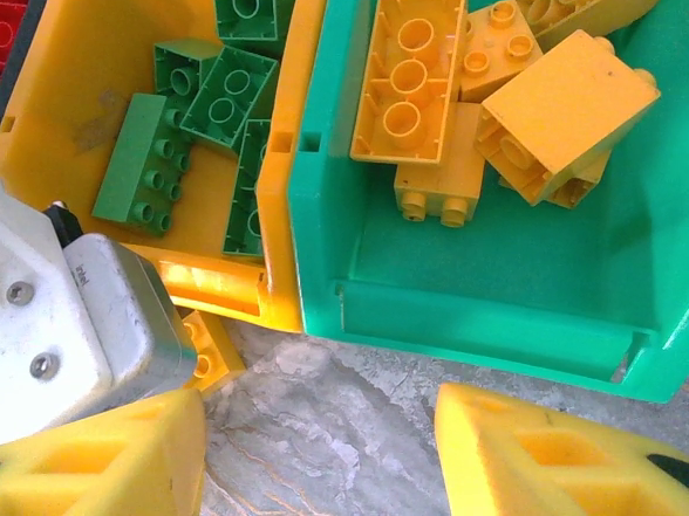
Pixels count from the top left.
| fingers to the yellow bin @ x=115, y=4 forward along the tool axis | 5.9 in |
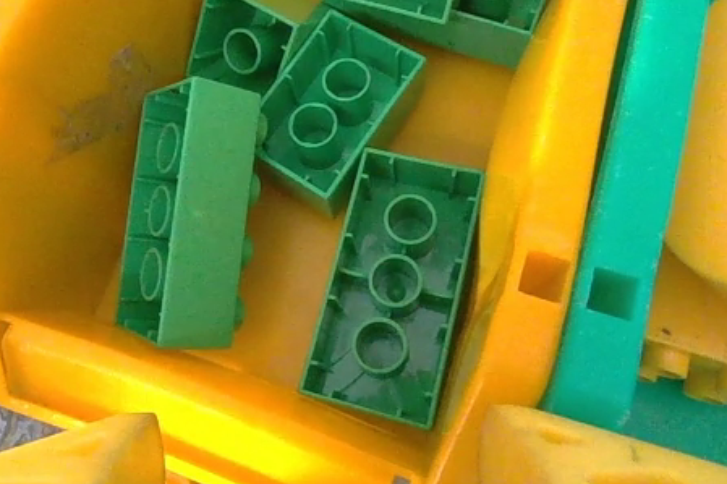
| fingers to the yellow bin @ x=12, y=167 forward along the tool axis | 2.3 in |
